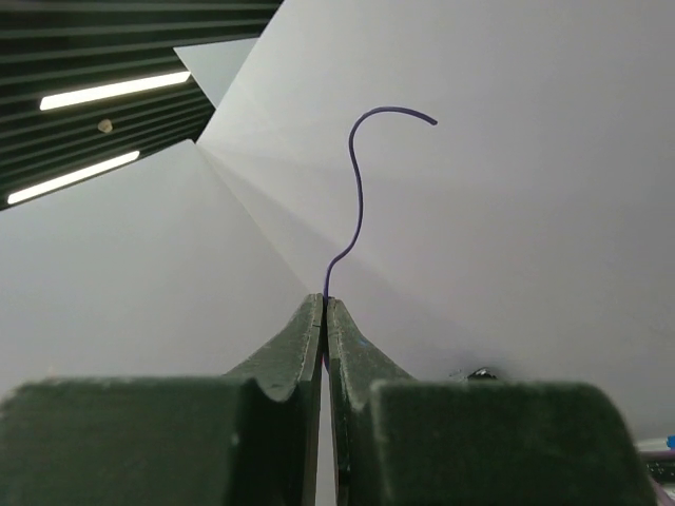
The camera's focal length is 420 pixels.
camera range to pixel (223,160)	91.6 cm.
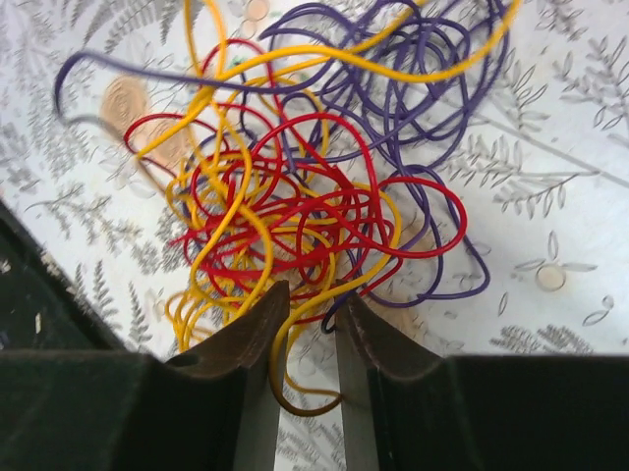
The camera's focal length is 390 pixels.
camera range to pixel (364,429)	6.9 cm.
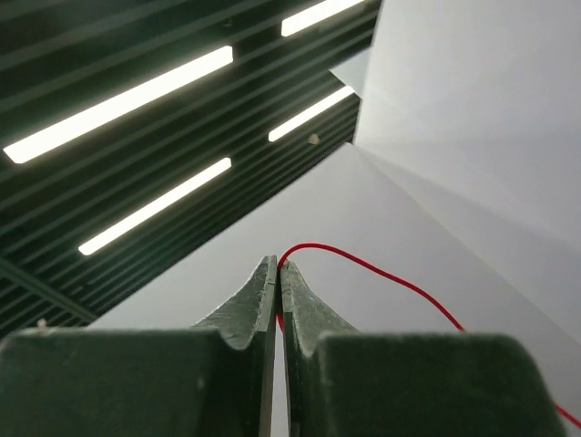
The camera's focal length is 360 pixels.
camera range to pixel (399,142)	76.6 cm.
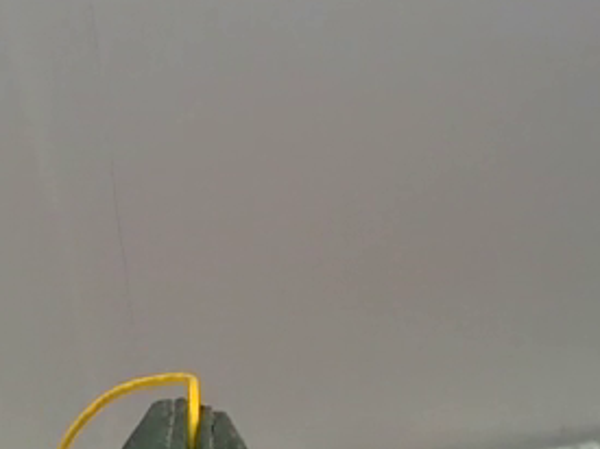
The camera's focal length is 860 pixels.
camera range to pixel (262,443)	63.7 cm.
